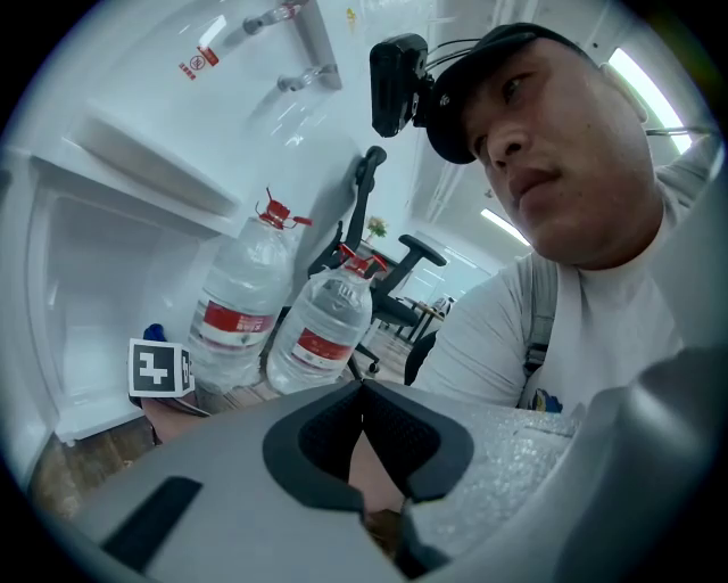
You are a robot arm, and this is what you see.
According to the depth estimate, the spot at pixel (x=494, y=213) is 132.7 in from the camera.
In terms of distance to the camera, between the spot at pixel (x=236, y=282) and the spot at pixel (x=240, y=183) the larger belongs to the spot at pixel (x=236, y=282).
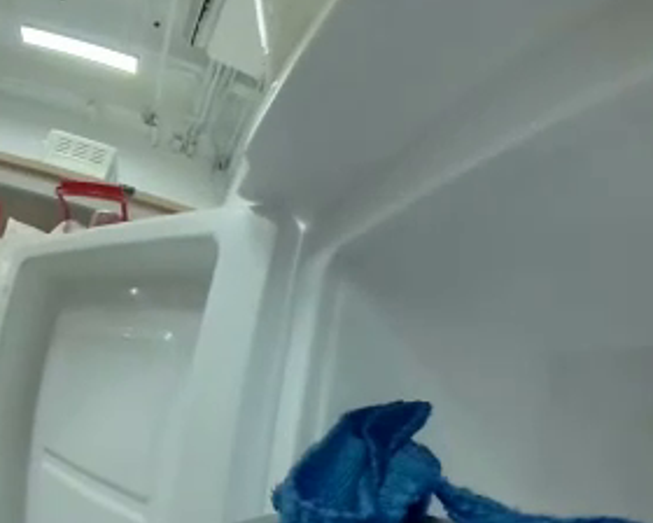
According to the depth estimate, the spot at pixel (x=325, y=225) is 6.4 in from the camera.
